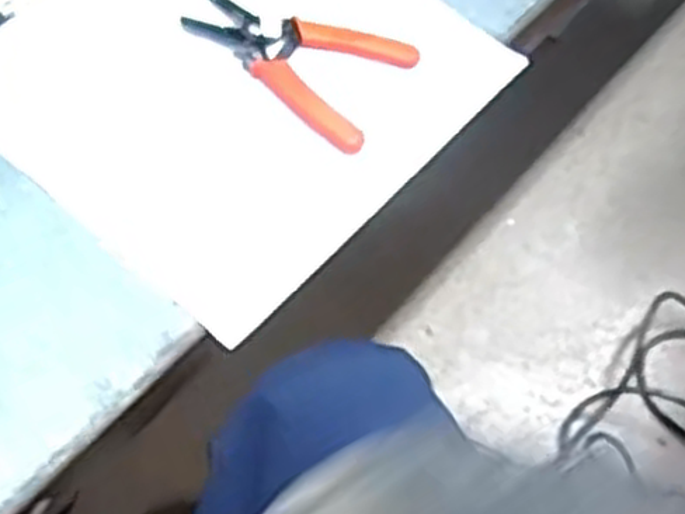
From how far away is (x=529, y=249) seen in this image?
1.200m

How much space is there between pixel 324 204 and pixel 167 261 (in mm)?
104

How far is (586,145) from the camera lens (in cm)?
130.9

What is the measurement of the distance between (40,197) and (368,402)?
0.751 ft

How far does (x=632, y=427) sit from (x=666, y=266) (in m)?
0.222

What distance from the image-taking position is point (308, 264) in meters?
0.599

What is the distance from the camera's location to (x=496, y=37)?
731 millimetres

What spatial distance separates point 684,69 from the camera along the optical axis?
1.379 meters

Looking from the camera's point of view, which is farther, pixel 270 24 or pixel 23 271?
pixel 270 24

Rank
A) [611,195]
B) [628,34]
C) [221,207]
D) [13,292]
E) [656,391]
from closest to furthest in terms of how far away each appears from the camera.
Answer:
1. [13,292]
2. [221,207]
3. [656,391]
4. [611,195]
5. [628,34]

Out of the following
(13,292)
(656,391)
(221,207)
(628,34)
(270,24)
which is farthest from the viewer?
(628,34)

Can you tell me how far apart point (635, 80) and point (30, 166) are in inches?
38.06

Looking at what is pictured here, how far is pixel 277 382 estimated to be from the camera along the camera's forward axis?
543 mm

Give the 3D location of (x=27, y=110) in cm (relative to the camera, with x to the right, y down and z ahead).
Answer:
(-19.7, -9.2, 62.7)

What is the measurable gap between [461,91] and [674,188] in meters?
0.670

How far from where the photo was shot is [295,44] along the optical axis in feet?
2.235

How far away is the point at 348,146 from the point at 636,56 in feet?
2.910

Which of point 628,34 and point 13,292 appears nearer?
point 13,292

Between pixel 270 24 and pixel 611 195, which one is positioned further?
pixel 611 195

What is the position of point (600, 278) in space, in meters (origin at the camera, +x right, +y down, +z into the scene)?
(0.292, 0.025, 1.199)

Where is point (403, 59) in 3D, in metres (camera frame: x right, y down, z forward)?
(0.040, -0.132, 0.693)

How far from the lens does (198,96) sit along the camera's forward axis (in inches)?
25.71

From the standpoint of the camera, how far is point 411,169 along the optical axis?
2.112 feet
